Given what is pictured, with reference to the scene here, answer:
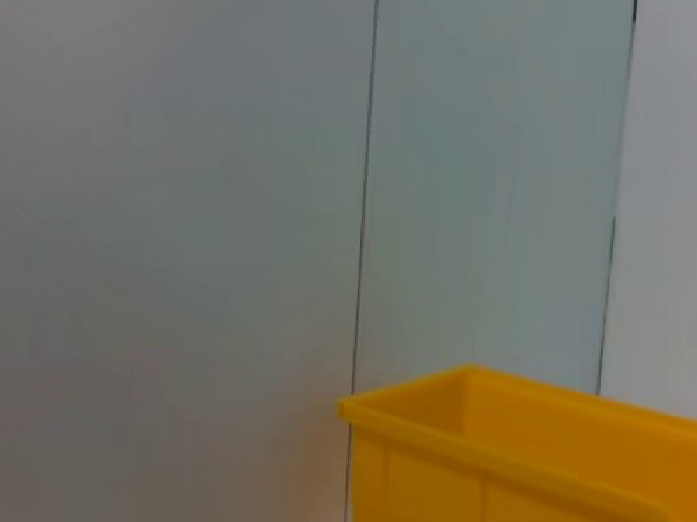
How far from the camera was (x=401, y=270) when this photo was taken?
62.2 cm

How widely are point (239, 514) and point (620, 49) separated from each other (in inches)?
23.53

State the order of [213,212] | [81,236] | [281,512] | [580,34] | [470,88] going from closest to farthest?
1. [81,236]
2. [213,212]
3. [281,512]
4. [470,88]
5. [580,34]

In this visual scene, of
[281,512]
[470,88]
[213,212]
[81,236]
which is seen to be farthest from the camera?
[470,88]

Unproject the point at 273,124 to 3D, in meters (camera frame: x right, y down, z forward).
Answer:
(-0.045, -0.081, 0.504)

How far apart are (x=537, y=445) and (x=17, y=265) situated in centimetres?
34.4

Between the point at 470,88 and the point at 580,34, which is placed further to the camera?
the point at 580,34

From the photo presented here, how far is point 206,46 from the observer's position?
45.8 centimetres

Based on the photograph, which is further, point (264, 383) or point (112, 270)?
point (264, 383)

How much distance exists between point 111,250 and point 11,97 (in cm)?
9.1

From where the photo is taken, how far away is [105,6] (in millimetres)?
408

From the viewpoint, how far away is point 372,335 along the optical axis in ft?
1.984

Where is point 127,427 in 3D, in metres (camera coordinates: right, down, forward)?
(-0.117, 0.089, 0.449)

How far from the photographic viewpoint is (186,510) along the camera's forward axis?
48.7 cm

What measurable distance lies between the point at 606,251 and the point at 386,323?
374 mm

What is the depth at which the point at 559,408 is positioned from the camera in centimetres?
55.2

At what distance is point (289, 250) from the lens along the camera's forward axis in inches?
20.82

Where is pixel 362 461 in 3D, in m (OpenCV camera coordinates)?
(0.008, 0.115, 0.496)

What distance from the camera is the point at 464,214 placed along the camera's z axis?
0.677 m

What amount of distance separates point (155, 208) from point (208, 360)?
9.7cm

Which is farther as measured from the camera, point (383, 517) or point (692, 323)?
point (692, 323)

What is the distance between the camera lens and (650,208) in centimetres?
86.6

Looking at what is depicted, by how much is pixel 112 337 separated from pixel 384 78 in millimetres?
263
